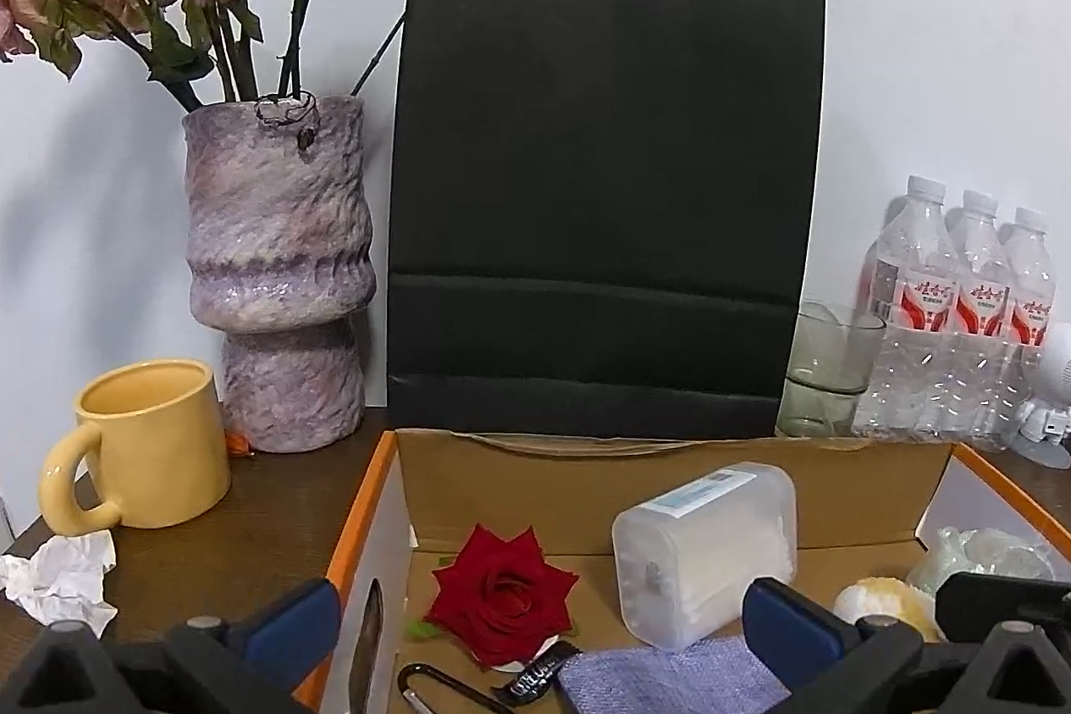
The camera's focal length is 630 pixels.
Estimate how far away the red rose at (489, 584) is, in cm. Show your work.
Physical span ≈ 5.4 cm
Opposite edges: (457, 554), (550, 641)
Apparent span = √((550 − 457)² + (641 − 554)²) = 127 px
Depth = focal length × physical span / apparent span = 630 × 5.4 / 127 = 26.8 cm
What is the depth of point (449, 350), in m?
0.388
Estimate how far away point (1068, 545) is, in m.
0.226
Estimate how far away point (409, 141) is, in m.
0.337
